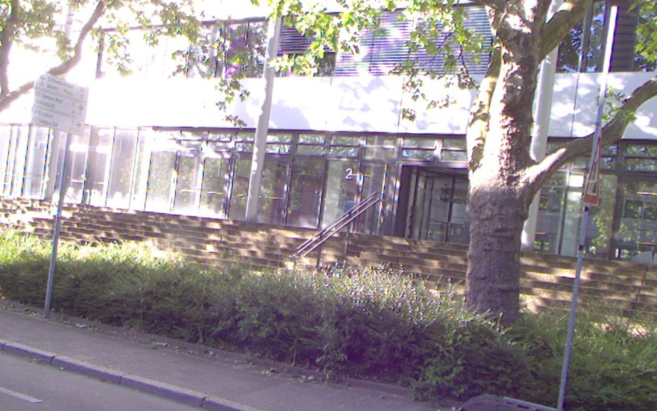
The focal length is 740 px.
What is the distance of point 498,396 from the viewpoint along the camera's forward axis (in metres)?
8.26

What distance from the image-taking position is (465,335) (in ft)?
27.3

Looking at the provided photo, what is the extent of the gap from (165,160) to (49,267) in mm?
16758

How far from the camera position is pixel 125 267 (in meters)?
11.9

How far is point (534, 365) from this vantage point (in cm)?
823

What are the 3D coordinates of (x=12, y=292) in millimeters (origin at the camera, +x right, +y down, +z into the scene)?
(-5223, 1385, 11698)

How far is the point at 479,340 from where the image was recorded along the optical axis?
835cm

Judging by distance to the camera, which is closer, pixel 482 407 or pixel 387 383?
pixel 482 407

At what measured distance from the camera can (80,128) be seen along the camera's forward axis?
36.7 ft

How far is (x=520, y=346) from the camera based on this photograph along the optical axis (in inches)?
322

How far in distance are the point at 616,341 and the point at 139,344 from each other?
6.00m

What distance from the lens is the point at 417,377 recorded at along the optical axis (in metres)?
8.54

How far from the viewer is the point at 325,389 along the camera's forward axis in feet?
27.5

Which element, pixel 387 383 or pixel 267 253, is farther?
pixel 267 253

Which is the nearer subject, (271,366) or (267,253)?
(271,366)

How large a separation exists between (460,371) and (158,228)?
13713mm

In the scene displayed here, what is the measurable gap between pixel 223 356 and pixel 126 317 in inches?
74.2

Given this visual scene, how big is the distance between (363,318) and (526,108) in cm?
302

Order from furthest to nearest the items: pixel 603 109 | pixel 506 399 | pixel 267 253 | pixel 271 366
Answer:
pixel 267 253 > pixel 271 366 > pixel 506 399 > pixel 603 109

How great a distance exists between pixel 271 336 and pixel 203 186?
21.4m

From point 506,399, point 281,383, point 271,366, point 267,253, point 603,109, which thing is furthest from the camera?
point 267,253

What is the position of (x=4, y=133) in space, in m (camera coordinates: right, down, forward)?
(-14.78, -3.14, 32.73)

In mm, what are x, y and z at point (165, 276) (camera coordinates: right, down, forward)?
(-2550, 1063, 11246)
